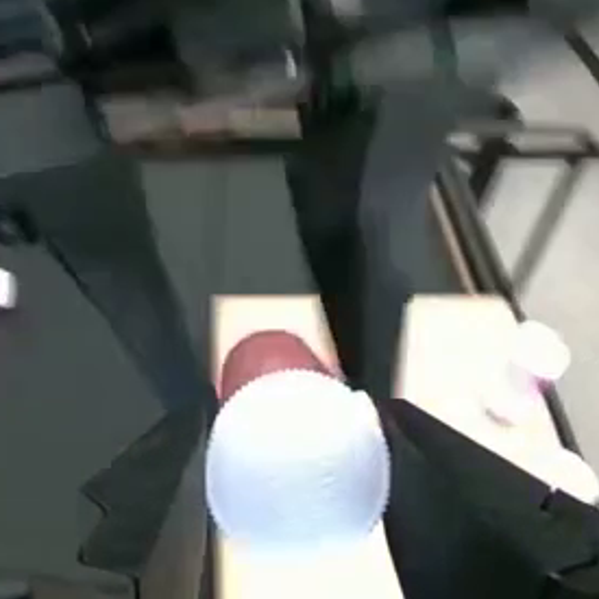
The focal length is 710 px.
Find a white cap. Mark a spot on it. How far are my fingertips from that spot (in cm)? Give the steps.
Where the fingertips would meet: pixel (286, 426), depth ≈ 10.9 cm
White cap: pixel (295, 451), depth ≈ 9.9 cm
Ahead = object depth − fingertip depth = 9.9 − 10.9 = -1.0 cm
Right of the fingertips ≈ 0.0 cm
Down from the fingertips ≈ 0.2 cm
Distance = √(ahead² + right² + down²) = √((-1.0)² + 0.0² + 0.2²) = 1.0 cm
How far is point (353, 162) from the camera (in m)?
0.154
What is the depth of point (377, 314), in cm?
15.6
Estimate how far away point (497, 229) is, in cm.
185.4
